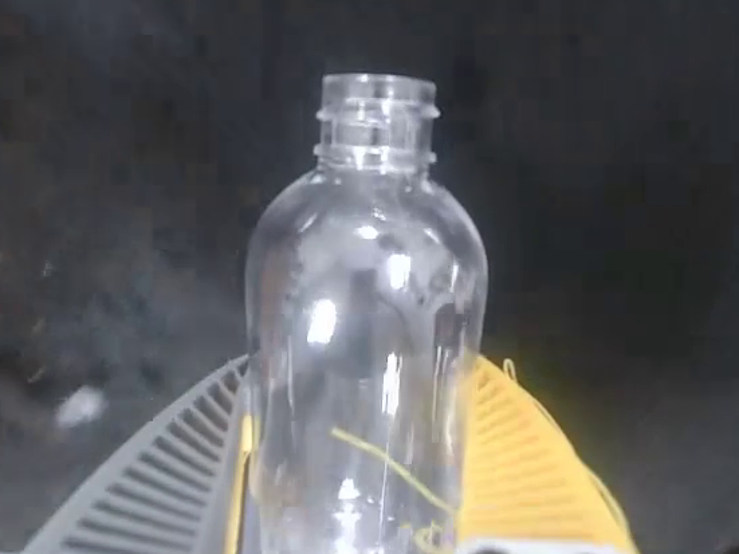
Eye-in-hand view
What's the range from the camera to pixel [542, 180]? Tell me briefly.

Around 5.0 in.

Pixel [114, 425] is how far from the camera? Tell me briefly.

Looks like 5.9 in.

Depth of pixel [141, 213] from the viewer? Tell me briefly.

The depth is 4.9 in.

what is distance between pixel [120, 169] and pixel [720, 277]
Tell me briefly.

Around 5.1 in.

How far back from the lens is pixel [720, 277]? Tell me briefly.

It's roughly 5.4 in from the lens.

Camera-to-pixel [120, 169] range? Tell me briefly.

About 4.8 in from the camera.

